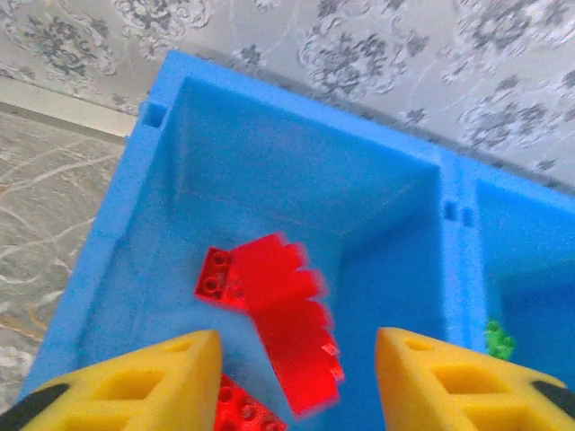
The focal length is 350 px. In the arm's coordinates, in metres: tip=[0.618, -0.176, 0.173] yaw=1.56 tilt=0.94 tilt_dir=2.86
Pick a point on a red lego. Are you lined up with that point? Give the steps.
Red lego: pixel (240, 412)
Spot straight below the gripper: (217, 368)
Gap right in the picture ≈ 0.011 m
Gap up in the picture ≈ -0.023 m
Picture right, in the arm's axes = (cos(yaw), sin(yaw)) = (cos(1.56), sin(1.56)) = (0.011, 1.000)
Picture up, in the arm's axes = (-sin(yaw), cos(yaw)) = (-1.000, 0.011)
Move = gap right × picture right + gap up × picture up = 0.011 × (0.011, 1.000) + (-0.023) × (-1.000, 0.011) = (0.023, 0.011) m
Goal = tip + move = (0.618, -0.176) + (0.023, 0.011) = (0.641, -0.165) m
Distance to move = √(0.023² + 0.011²) = 0.025 m
Lined up (within 0.02 m)? 0.025 ≥ 0.02, so no
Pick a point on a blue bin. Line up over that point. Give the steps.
Blue bin: pixel (432, 242)
Spot straight below the gripper: (217, 368)
Gap right in the picture ≈ 0.082 m
Gap up in the picture ≈ 0.053 m
Picture right, in the arm's axes = (cos(yaw), sin(yaw)) = (cos(1.56), sin(1.56)) = (0.011, 1.000)
Picture up, in the arm's axes = (-sin(yaw), cos(yaw)) = (-1.000, 0.011)
Move = gap right × picture right + gap up × picture up = 0.082 × (0.011, 1.000) + 0.053 × (-1.000, 0.011) = (-0.052, 0.083) m
Goal = tip + move = (0.618, -0.176) + (-0.052, 0.083) = (0.566, -0.093) m
Distance to move = √((-0.052)² + 0.083²) = 0.098 m
Lined up already (within 0.02 m)? 0.098 ≥ 0.02, so no
